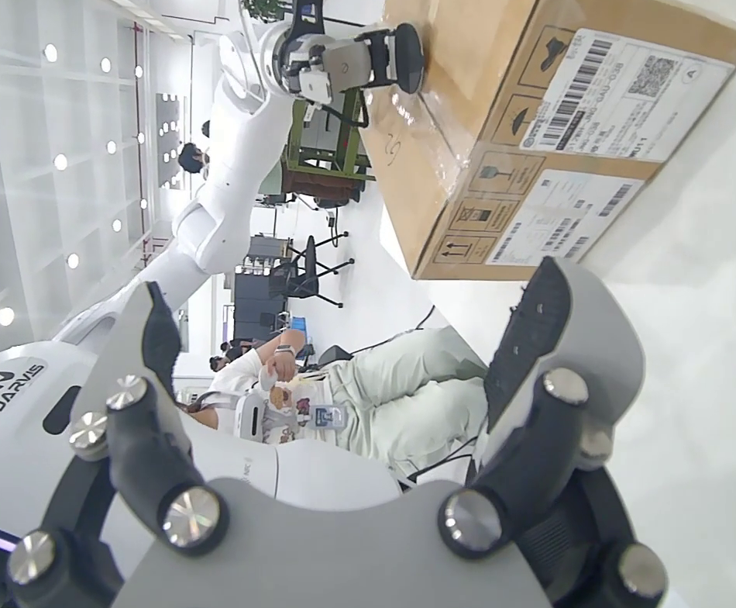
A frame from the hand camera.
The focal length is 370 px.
Pixel <153, 161> is how far from the camera?
(A) 587.5 cm
(B) 310.7 cm
A
distance from pixel <290, 433> to pixel <99, 308>?
(A) 117.0 cm
(B) 66.3 cm
B
Give me the range from the camera to pixel <99, 308>.
(A) 28.4 cm
(B) 59.3 cm
B
Which is farther out, pixel <131, 494> or pixel <290, 433>?
(A) pixel <131, 494>
(B) pixel <290, 433>
B
Pixel <15, 234> and pixel <646, 333>: which one is nearer to the camera?
(A) pixel <15, 234>
(B) pixel <646, 333>
B
Pixel <648, 108> is how far from the camera?
(A) 43.6 cm
(B) 11.8 cm
(C) 6.1 cm
(D) 22.7 cm
D
